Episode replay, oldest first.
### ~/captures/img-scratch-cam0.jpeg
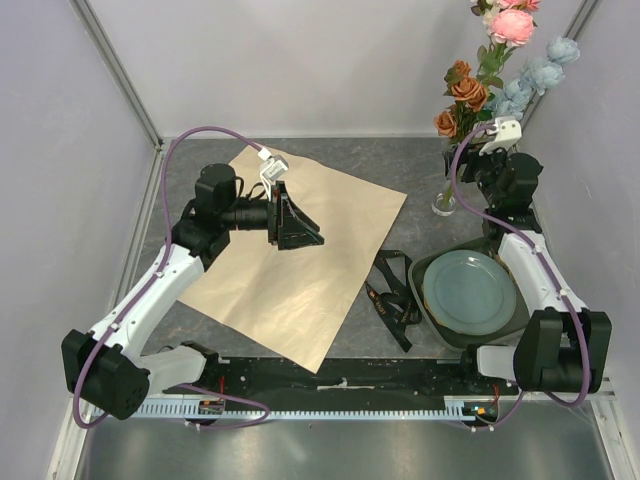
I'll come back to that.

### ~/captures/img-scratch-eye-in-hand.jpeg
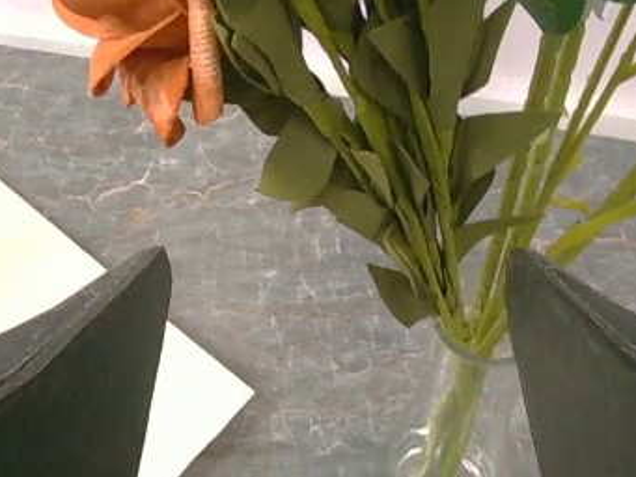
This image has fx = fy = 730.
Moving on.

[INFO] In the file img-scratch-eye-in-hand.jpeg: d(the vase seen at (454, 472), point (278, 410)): 13.0 cm
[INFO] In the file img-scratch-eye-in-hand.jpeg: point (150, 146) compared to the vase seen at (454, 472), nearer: the vase seen at (454, 472)
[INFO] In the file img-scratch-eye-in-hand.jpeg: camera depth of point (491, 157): 15.5 cm
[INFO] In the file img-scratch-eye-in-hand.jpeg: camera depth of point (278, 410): 42.7 cm
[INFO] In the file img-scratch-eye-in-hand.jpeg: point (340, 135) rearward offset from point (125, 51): 2.1 cm
